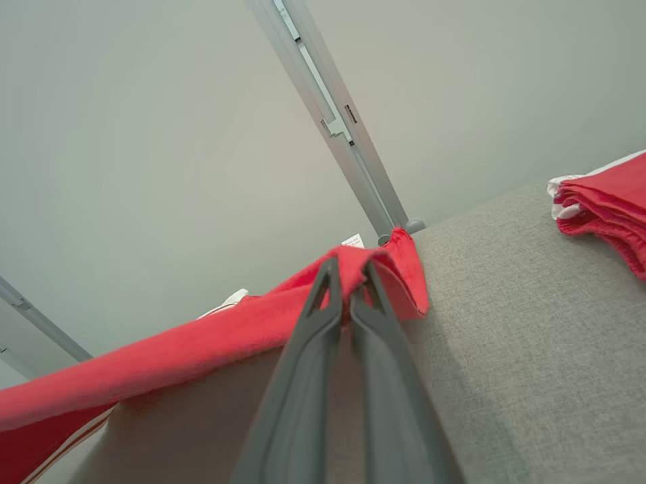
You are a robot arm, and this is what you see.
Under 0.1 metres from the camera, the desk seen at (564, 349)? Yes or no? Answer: no
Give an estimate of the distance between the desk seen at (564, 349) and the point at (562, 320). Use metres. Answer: 0.02
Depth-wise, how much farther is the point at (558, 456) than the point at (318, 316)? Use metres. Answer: 0.06
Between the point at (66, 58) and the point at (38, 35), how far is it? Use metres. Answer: 0.06
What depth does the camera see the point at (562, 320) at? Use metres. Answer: 0.20
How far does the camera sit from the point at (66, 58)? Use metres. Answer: 0.61
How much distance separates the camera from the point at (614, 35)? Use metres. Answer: 0.48
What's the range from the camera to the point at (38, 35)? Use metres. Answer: 0.59
